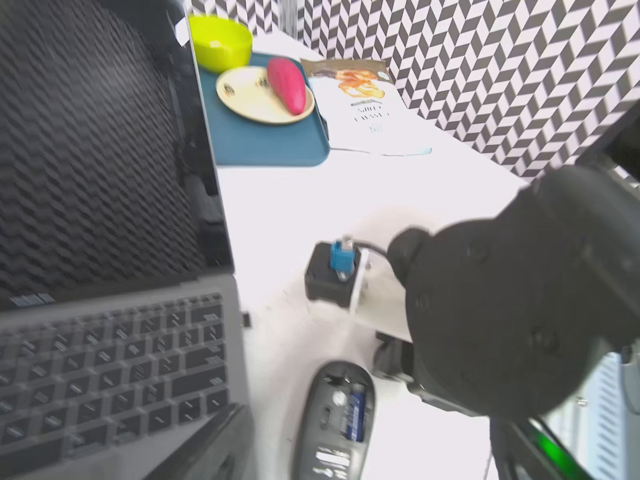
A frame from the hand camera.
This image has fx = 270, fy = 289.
Q1. How far does the camera sit from pixel (x=348, y=269)? Roughly is fine.
A1. 169mm

Q2. how far behind the small unidentified nub located at (x=245, y=320), depth-wise, is pixel (x=457, y=174)? Roughly is fine.
A2. 212mm

Q3. How far is the laptop located at (x=73, y=353) from pixel (x=565, y=459)? Roughly is fine.
A3. 301mm

